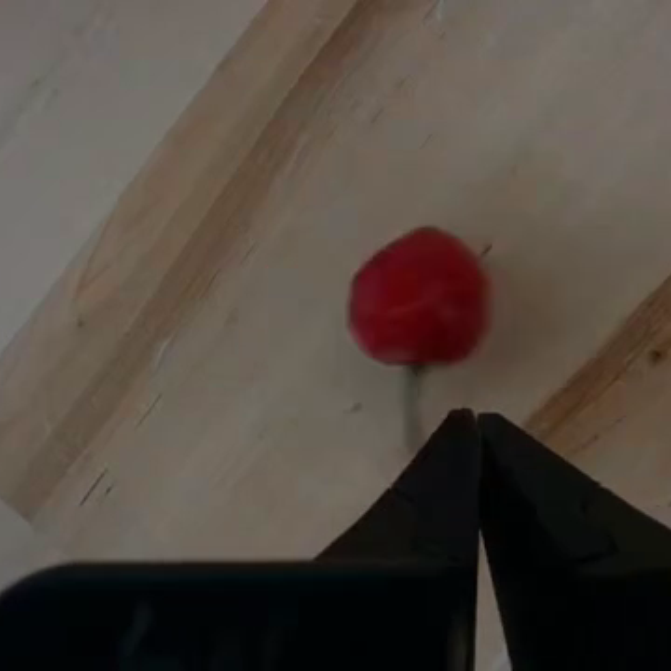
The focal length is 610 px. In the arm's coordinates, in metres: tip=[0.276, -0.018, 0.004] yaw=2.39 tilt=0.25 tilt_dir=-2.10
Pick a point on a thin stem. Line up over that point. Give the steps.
Thin stem: pixel (414, 401)
Where the gripper would land: (475, 425)
Offset right in the picture ≈ -0.012 m
Offset up in the picture ≈ 0.005 m
Picture right, in the arm's axes = (cos(yaw), sin(yaw)) = (cos(2.39), sin(2.39)) = (-0.731, 0.683)
Picture up, in the arm's axes = (-sin(yaw), cos(yaw)) = (-0.683, -0.731)
Move = offset right · picture right + offset up · picture up = -0.012 · (-0.731, 0.683) + 0.005 · (-0.683, -0.731) = (0.005, -0.012) m
Goal = tip + move = (0.276, -0.018) + (0.005, -0.012) = (0.281, -0.030) m
Length of the move = √(0.005² + (-0.012)²) = 0.013 m
Lined up before moving (within 0.02 m)? 0.013 < 0.02, so yes
